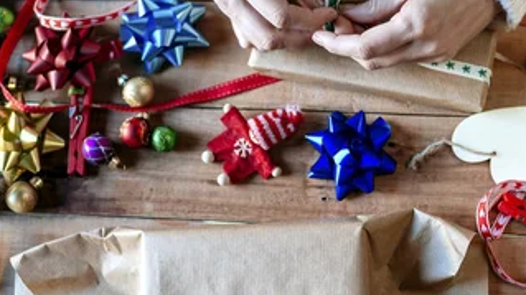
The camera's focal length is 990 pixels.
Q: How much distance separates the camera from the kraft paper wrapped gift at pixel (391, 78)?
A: I'd say 744 millimeters.
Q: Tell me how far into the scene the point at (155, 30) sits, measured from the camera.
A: 769 millimeters, roughly.
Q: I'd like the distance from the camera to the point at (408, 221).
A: Roughly 723 millimeters from the viewpoint.
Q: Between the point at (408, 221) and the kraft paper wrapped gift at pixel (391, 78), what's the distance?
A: Around 108 millimeters, point to point.
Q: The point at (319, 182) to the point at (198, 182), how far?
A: My estimate is 94 millimeters.
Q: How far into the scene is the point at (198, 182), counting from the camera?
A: I'd estimate 771 millimeters.
